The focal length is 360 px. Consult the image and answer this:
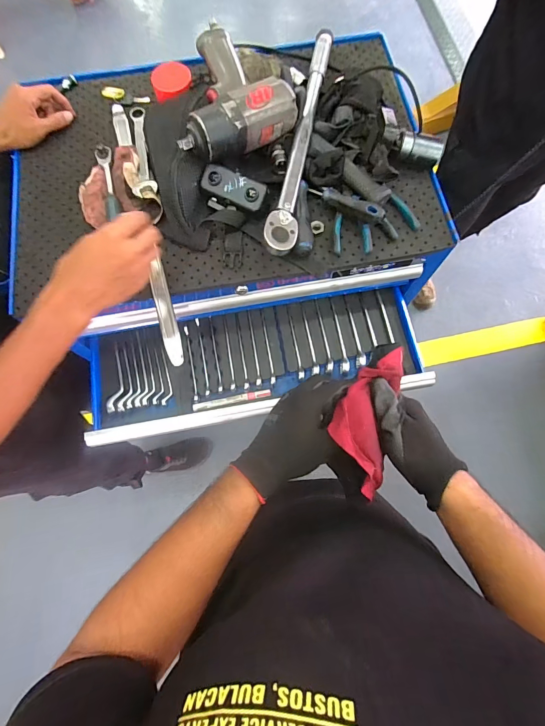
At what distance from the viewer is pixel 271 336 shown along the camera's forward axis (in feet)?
2.24

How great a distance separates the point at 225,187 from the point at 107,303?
0.832 feet

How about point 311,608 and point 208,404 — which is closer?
point 311,608

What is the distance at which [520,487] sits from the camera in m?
1.47

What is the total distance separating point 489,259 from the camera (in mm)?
1538

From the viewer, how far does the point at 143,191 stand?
54.1 centimetres

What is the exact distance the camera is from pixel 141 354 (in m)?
0.68

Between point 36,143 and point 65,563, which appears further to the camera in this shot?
point 65,563

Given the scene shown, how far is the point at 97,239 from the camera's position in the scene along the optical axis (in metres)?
0.40

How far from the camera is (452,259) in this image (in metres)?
1.52

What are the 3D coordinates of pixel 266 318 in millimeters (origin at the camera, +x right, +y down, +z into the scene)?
(-12, -85, 691)

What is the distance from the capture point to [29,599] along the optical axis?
1352mm

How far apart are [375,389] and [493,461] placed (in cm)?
143.3

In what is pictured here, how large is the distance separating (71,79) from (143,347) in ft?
1.66

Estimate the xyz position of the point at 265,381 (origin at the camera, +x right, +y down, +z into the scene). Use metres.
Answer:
(-0.013, 0.034, 0.661)

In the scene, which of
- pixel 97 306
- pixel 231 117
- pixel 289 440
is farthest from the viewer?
pixel 231 117

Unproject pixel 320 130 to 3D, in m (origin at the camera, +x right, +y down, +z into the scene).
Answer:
(0.077, -0.376, 0.585)

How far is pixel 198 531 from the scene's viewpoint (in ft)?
1.16

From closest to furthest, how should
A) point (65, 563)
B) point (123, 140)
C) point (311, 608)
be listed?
1. point (311, 608)
2. point (123, 140)
3. point (65, 563)

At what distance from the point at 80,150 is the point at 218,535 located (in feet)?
2.18

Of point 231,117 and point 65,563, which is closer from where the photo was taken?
point 231,117

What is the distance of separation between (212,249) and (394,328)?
35.6 cm

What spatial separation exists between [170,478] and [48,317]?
4.578ft
